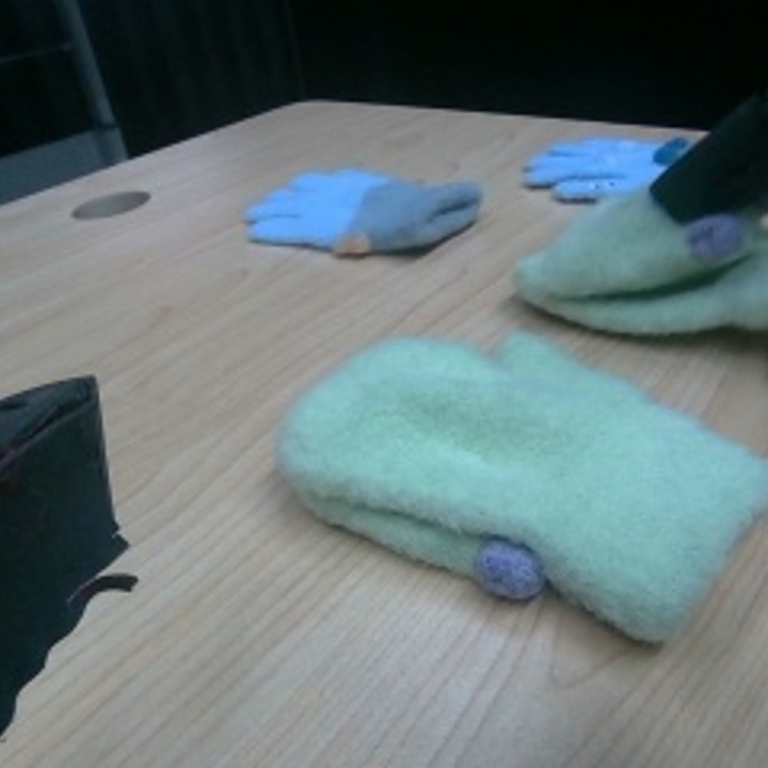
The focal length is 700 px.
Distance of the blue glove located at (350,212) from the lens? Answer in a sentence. The blue glove located at (350,212) sits 0.348 m from the camera.
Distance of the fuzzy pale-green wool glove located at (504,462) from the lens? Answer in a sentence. The fuzzy pale-green wool glove located at (504,462) sits 0.171 m from the camera.
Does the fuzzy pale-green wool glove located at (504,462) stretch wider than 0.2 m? no
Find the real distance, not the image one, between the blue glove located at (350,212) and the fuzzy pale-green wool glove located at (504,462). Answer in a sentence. Measured point to point, the blue glove located at (350,212) and the fuzzy pale-green wool glove located at (504,462) are 0.211 m apart.
